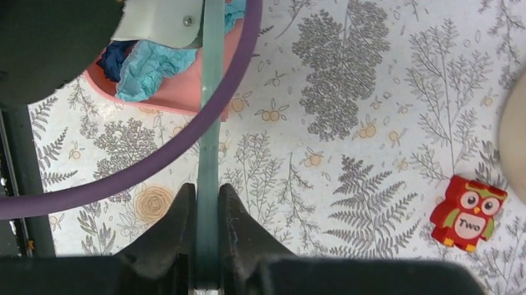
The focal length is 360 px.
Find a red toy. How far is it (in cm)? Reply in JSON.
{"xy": [461, 217], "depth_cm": 35.3}
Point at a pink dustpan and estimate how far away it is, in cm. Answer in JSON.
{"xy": [178, 96], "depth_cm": 33.5}
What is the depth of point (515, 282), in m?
0.391
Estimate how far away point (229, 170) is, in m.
0.355
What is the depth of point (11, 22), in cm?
8.2
